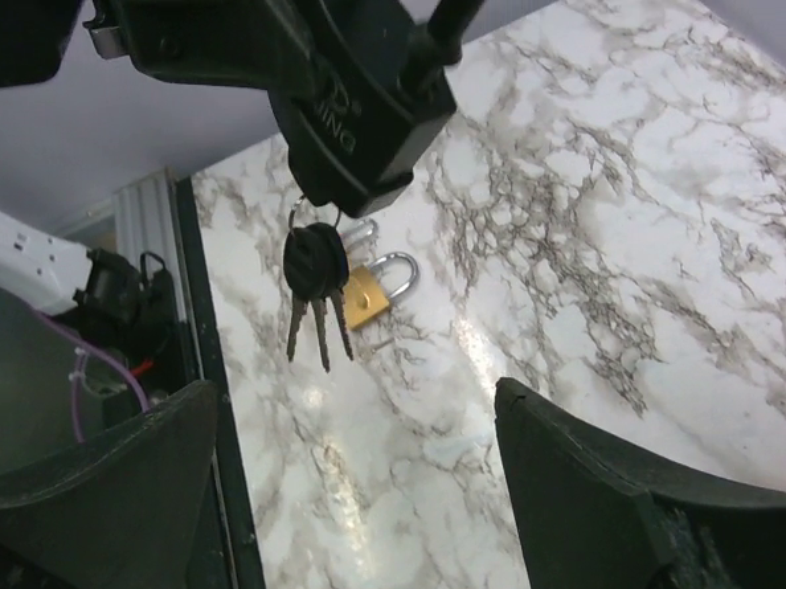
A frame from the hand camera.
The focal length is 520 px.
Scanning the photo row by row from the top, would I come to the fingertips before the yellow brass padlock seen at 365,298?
no
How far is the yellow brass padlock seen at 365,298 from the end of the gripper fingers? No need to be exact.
43 centimetres
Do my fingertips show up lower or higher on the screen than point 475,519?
higher
